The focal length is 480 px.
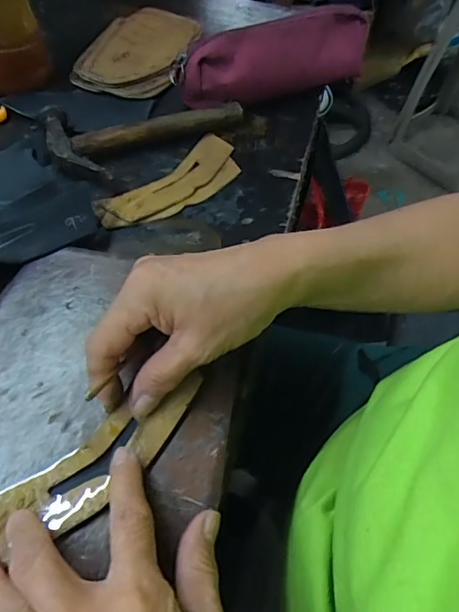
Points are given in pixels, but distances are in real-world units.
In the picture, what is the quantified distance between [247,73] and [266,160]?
98 millimetres

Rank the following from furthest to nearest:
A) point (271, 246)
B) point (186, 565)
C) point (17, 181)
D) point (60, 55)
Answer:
point (60, 55), point (17, 181), point (271, 246), point (186, 565)

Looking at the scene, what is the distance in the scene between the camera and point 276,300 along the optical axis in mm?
265

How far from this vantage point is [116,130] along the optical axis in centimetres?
44.7

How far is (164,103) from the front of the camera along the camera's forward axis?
1.654 feet

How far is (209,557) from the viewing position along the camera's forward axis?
0.244 m

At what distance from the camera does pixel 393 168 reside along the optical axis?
1.475 metres

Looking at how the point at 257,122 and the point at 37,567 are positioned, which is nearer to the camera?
the point at 37,567

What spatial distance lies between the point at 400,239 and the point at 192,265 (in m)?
0.141

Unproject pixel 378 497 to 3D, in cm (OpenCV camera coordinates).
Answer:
(7.5, 9.5, 24.6)

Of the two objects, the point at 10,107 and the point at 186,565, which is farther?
the point at 10,107

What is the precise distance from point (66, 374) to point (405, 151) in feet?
4.722

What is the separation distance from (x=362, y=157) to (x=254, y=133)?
118.1cm

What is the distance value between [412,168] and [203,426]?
140.0cm

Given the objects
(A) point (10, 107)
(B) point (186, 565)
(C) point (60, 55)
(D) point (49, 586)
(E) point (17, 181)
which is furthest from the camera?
(C) point (60, 55)

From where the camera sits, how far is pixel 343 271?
0.286 meters

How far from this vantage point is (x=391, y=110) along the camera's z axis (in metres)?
1.689

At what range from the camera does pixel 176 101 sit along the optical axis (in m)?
0.503

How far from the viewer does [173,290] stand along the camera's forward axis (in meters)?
0.257

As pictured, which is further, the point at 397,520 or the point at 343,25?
the point at 343,25

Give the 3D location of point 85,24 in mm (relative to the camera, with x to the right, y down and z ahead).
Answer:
(-184, -361, 606)

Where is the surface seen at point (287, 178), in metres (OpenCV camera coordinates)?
(0.054, -0.120, 0.445)

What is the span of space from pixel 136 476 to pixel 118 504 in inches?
0.77
